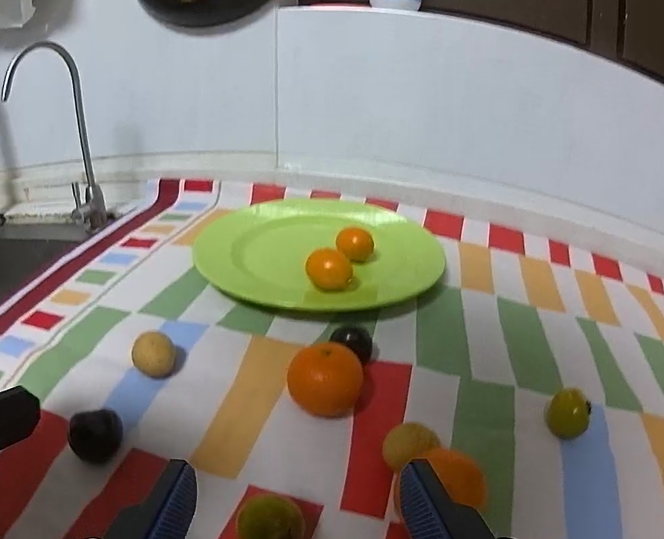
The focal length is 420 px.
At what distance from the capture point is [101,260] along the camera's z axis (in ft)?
1.216

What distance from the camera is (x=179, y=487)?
3.44 inches

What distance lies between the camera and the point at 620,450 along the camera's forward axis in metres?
0.194

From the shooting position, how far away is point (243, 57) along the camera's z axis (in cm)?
44.6

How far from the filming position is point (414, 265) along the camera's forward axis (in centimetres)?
34.9

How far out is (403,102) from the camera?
0.439 meters

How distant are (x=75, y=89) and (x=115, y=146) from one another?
14.2 centimetres

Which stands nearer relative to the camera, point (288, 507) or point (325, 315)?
point (288, 507)

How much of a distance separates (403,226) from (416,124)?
0.129 metres

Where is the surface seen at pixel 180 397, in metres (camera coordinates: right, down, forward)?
(-0.086, 0.071, 0.217)

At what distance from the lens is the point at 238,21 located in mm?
425

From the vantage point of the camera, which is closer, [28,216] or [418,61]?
[418,61]

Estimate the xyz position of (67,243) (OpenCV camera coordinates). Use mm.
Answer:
(-333, -48, 457)

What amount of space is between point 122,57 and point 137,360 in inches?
17.94

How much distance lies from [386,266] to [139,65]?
1.375ft

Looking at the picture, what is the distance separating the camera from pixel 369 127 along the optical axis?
46.0 cm

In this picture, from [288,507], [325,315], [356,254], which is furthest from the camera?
[356,254]

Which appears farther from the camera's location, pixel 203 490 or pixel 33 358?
pixel 33 358

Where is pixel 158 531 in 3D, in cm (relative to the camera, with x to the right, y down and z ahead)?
(-3.7, 5.4, 6.9)

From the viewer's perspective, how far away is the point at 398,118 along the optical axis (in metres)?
0.448

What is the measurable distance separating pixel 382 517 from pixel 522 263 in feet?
1.075

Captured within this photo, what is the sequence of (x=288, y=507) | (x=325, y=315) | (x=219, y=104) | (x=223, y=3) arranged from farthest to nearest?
1. (x=219, y=104)
2. (x=223, y=3)
3. (x=325, y=315)
4. (x=288, y=507)

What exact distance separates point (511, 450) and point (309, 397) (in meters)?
0.115
